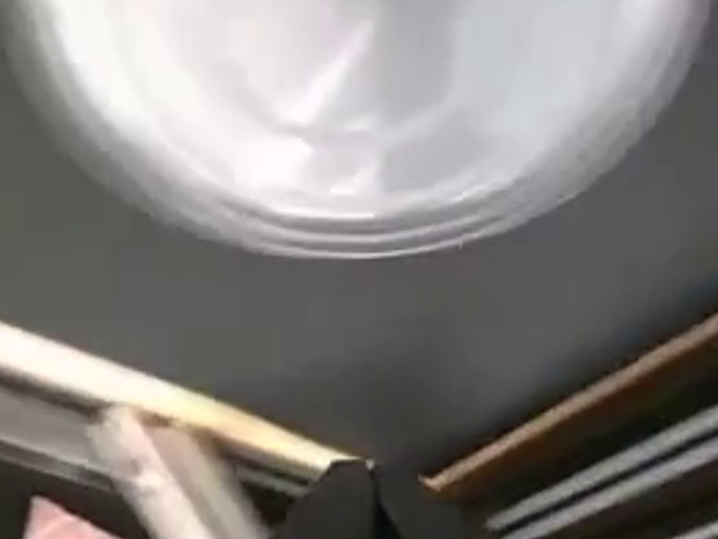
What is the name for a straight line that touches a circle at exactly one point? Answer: A straight line that touches a circle at exactly one point is called a tangent.
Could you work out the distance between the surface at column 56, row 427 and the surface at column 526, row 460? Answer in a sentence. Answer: Measured point to point, the surface at column 56, row 427 and the surface at column 526, row 460 are 14.2 cm apart.
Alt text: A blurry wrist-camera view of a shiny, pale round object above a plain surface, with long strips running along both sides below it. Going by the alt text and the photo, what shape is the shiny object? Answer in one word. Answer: Round
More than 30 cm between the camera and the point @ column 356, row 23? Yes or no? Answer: no
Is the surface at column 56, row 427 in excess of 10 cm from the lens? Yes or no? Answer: yes
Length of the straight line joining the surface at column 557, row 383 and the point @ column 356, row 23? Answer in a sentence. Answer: The distance from the surface at column 557, row 383 to the point @ column 356, row 23 is 12.5 cm.
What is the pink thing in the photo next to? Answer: The pink thing is next to a pale, blurry bar at the lower left.
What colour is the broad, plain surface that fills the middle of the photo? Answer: Dark grey
